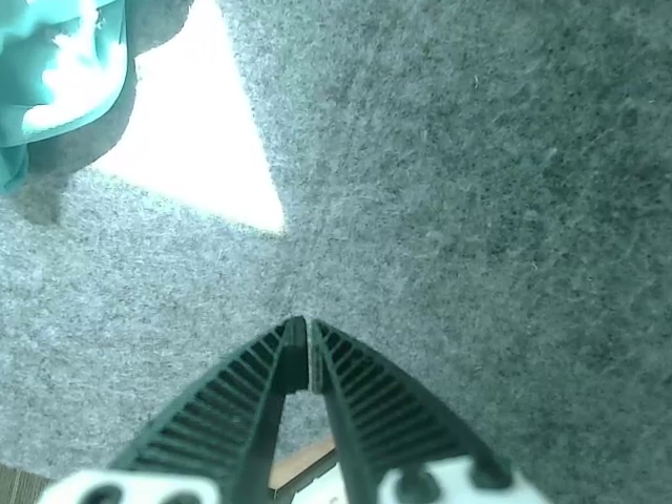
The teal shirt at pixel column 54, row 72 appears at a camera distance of 182 mm.
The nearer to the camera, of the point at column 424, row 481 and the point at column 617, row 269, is the point at column 424, row 481.
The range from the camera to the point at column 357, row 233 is 215 mm.
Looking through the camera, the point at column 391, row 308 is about 223 mm away.
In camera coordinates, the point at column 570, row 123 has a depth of 201 mm.
